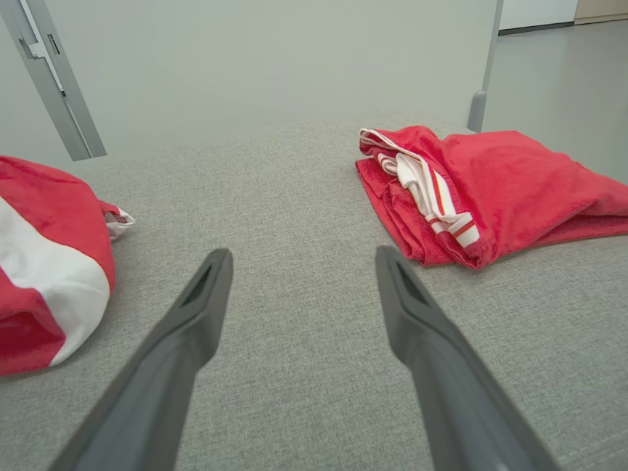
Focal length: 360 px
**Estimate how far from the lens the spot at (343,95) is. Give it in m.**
0.863 metres.

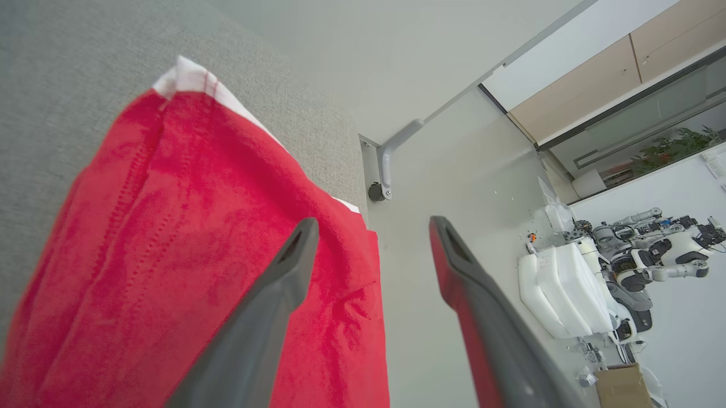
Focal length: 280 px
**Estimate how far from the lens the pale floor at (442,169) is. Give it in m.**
1.574 metres.

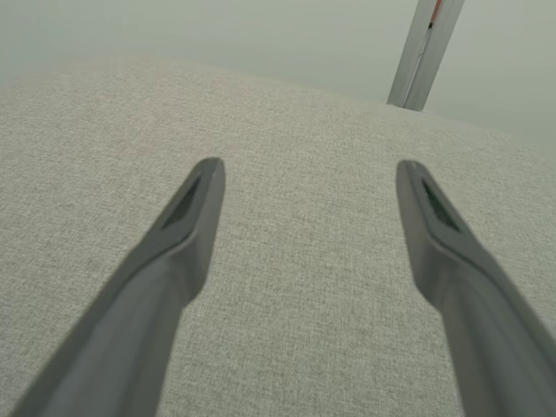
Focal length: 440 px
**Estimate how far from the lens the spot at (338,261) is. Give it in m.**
0.270 metres.

